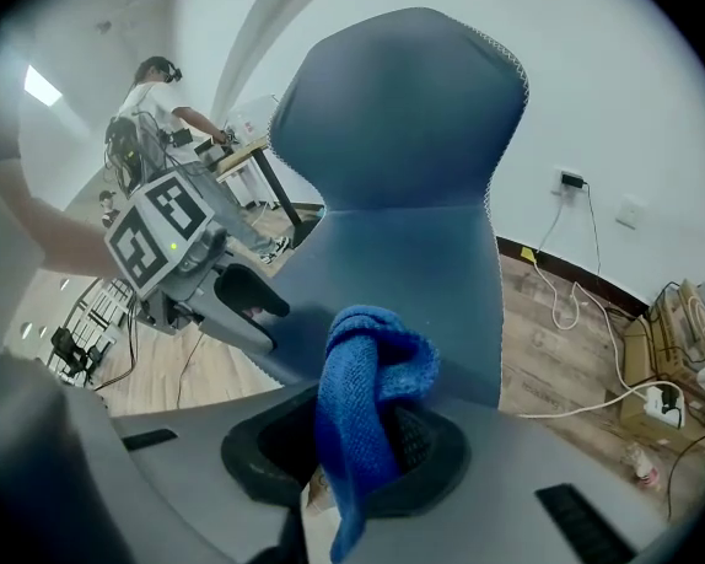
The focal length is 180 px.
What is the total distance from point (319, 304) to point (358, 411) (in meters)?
0.207

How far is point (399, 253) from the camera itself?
0.282 metres

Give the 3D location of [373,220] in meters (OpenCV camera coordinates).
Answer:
(0.044, -0.126, 0.369)

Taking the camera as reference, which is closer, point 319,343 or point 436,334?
point 436,334

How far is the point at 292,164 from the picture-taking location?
0.363 meters

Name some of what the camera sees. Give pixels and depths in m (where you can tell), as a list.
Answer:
- person (154, 89)
- bunched blue cloth (371, 376): 0.073 m

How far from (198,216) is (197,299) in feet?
0.247

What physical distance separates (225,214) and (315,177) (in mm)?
821

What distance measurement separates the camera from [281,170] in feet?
5.310

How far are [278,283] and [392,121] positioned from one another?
13.85 inches

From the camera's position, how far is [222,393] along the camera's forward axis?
0.656 meters

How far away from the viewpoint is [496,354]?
0.149 meters

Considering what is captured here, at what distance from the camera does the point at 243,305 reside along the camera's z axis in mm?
233

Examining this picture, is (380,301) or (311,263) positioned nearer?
(380,301)

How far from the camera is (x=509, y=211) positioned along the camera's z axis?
1.916 ft

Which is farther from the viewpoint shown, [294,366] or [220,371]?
[220,371]

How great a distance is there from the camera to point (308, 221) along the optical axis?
141.4cm

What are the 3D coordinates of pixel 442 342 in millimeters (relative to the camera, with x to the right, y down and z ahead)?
(93, 62, 175)
